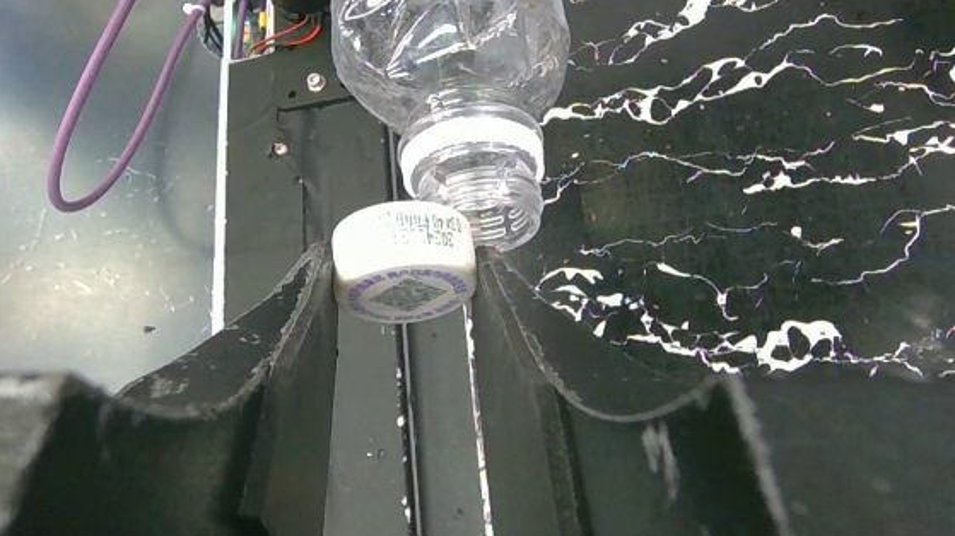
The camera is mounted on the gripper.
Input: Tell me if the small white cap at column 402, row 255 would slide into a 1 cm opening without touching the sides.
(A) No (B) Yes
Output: A
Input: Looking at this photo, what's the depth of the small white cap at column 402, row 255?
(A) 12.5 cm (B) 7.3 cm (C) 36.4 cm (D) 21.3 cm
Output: A
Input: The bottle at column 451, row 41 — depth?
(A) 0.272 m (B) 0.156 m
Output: B
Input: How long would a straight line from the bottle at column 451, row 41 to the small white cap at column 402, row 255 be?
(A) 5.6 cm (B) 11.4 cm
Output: A
